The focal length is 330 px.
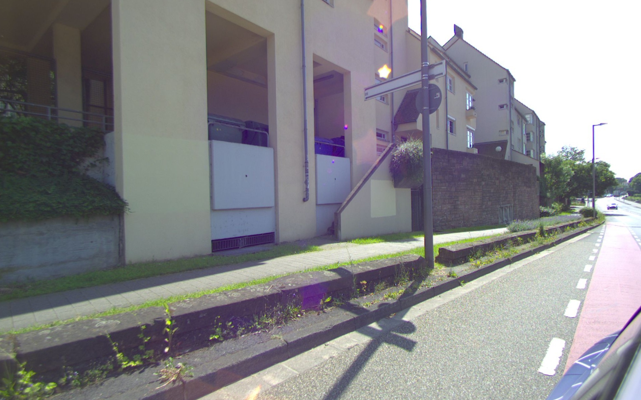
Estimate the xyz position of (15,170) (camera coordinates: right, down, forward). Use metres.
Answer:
(-5.29, -0.49, 5.74)

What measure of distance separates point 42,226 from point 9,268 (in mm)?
703

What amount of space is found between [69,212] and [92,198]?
1.48 ft

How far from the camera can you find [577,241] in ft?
41.8

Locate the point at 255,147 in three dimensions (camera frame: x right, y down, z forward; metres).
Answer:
(-1.72, -1.33, 8.79)

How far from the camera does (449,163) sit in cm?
1569

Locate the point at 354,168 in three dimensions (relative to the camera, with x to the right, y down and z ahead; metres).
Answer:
(1.25, -1.12, 12.54)

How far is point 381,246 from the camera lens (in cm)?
897

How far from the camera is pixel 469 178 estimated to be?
1688 centimetres

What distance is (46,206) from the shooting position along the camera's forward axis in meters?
5.34

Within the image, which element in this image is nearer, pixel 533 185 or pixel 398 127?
pixel 398 127

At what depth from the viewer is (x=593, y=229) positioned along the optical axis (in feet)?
60.2

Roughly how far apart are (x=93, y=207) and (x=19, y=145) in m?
1.63

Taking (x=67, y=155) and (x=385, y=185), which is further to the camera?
(x=385, y=185)

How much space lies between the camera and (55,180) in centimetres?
599

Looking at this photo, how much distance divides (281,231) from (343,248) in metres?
1.99

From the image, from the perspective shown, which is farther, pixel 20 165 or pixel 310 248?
pixel 310 248

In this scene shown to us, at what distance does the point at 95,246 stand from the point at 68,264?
469mm

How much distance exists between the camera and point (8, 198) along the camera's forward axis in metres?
5.10

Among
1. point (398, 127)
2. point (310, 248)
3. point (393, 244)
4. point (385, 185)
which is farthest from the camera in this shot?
point (398, 127)

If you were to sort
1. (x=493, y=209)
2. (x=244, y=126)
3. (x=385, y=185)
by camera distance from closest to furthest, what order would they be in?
(x=244, y=126)
(x=385, y=185)
(x=493, y=209)

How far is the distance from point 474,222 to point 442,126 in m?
6.06

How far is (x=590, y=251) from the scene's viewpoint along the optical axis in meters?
10.3
